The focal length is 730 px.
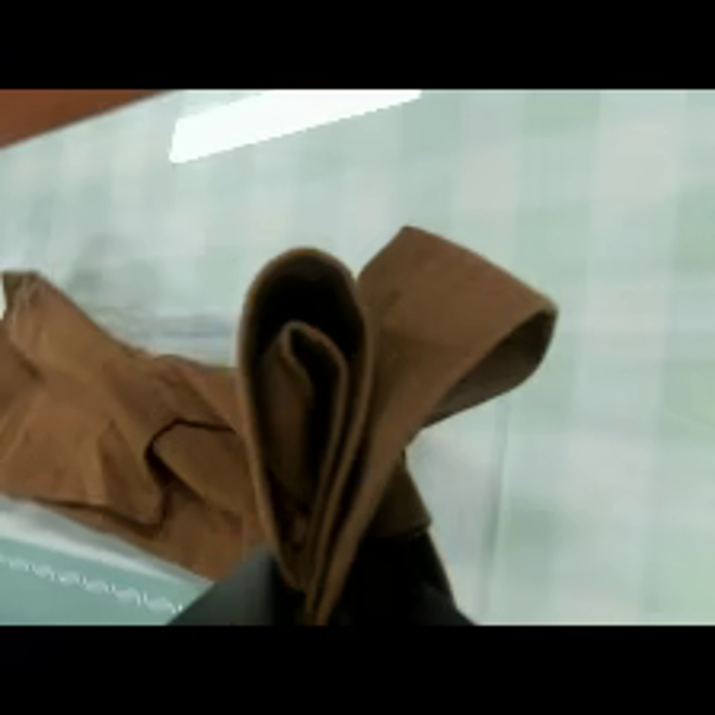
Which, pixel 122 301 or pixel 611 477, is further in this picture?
pixel 122 301

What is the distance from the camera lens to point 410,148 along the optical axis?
0.429m

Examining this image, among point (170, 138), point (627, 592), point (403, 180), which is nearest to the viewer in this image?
point (627, 592)

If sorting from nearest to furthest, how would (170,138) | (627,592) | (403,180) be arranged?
(627,592)
(403,180)
(170,138)

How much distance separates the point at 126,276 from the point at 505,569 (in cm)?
37.0

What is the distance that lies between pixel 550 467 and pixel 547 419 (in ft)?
0.077

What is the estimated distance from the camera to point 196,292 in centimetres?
52.3

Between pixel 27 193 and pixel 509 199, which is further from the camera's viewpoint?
pixel 27 193

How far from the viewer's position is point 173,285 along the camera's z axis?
0.538 m

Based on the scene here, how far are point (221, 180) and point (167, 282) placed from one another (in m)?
0.084

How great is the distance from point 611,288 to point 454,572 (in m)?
0.160

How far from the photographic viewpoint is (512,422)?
36.8 centimetres

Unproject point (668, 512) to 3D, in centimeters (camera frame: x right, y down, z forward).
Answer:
(15.6, 4.9, 32.0)

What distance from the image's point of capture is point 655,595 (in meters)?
0.319

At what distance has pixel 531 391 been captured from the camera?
36.5cm

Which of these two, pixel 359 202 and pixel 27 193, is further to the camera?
pixel 27 193

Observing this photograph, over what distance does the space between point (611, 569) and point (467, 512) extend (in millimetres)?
73

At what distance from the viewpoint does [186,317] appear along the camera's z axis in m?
0.525

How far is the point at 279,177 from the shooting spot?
48.8 cm

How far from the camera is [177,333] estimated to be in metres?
0.529

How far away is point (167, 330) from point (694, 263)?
346mm

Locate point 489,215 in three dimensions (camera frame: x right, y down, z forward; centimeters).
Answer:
(9.6, -9.9, 39.2)

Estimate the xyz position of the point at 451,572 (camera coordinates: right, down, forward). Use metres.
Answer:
(0.072, 0.089, 0.377)
